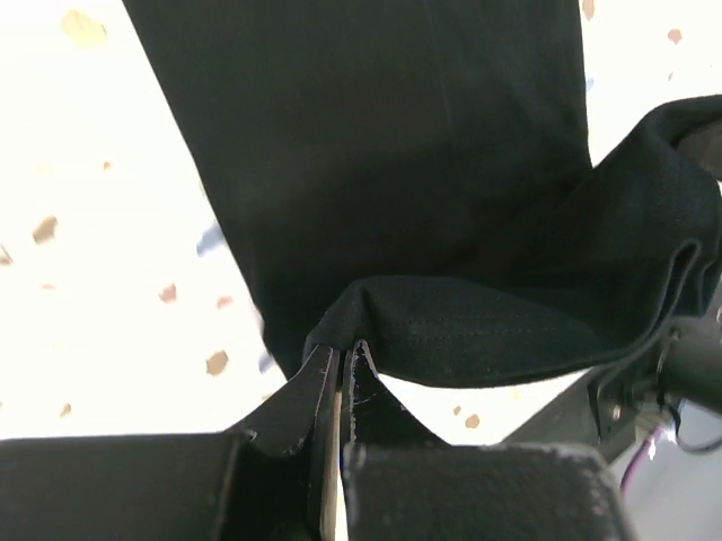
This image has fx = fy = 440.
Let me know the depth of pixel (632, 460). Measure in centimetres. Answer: Approximately 43.3 cm.
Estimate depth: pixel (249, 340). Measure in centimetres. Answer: Roughly 21.7 cm from the viewpoint.
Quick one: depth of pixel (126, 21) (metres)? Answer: Its depth is about 0.161 m.
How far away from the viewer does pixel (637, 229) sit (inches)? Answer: Roughly 7.9 in from the viewpoint.
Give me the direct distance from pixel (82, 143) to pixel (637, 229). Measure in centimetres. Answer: Around 23.6 cm.
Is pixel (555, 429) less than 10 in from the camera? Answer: No.
